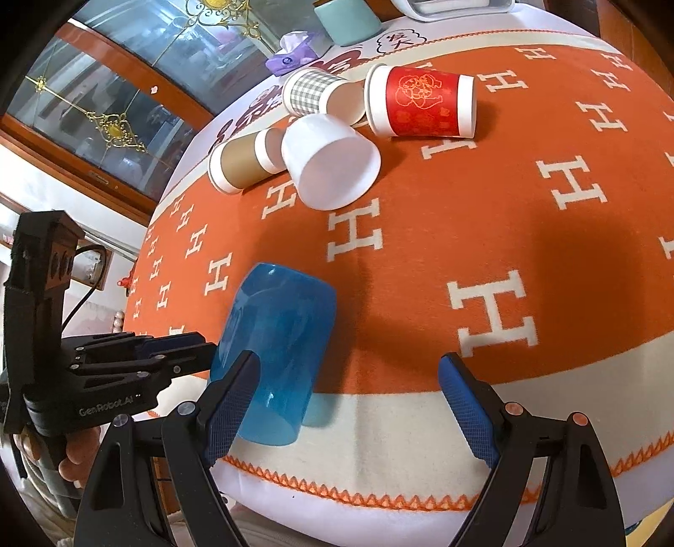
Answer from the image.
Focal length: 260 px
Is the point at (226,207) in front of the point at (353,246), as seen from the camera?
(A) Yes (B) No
(B)
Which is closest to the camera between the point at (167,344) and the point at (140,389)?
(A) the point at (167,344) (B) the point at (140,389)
(B)
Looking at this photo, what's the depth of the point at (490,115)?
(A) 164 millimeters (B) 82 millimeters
(A)
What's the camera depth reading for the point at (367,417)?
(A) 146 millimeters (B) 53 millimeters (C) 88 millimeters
(A)
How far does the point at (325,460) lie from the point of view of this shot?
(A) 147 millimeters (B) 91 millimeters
(A)
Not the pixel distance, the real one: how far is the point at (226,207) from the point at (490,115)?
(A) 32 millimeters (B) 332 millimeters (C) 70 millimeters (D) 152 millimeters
(B)
